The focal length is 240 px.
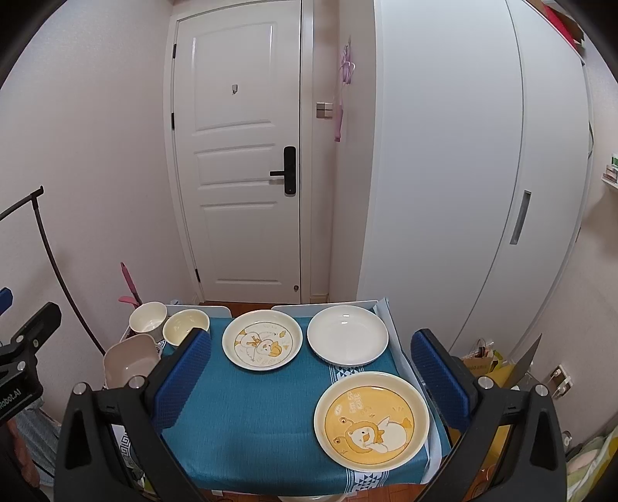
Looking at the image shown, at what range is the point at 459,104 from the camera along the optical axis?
388 mm

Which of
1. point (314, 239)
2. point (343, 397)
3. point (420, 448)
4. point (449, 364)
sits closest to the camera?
point (449, 364)

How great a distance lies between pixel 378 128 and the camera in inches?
17.80

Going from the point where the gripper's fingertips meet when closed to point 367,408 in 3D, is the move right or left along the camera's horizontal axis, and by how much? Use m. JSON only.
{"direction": "right", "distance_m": 0.099}

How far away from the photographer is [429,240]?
1.921ft

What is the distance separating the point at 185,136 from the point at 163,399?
1.270 meters

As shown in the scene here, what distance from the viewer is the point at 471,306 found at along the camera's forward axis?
709 mm

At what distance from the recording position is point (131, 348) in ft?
1.258

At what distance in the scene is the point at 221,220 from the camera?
123.6 centimetres

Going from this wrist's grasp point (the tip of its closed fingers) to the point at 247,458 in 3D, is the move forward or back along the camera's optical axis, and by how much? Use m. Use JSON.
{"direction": "forward", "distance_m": 0.141}

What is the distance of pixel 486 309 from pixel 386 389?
66.0 centimetres

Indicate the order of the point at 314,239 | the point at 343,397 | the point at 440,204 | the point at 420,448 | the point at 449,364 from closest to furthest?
the point at 449,364 → the point at 420,448 → the point at 343,397 → the point at 440,204 → the point at 314,239

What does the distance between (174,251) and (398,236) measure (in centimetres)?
115.8

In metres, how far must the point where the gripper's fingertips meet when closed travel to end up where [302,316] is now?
0.421

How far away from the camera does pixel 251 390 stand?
0.394 meters

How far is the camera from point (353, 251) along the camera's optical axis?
2.411 ft

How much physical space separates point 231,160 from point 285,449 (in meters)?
1.166

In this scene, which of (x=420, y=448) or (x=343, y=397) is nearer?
(x=420, y=448)

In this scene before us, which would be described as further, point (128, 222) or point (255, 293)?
point (255, 293)

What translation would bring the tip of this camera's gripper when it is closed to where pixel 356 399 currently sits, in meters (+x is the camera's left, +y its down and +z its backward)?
(-0.082, 0.196, -0.216)

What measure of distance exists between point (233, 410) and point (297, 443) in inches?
5.05

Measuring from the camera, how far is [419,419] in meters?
0.291

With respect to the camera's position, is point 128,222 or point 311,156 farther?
point 311,156

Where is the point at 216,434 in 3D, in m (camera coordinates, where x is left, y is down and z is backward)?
(0.150, 0.291, -0.301)

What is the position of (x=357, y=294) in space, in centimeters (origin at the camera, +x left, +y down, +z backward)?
(-14.9, 9.7, -68.1)

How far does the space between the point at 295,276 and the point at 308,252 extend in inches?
7.25

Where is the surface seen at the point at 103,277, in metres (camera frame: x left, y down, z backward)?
(0.754, 0.062, -0.648)
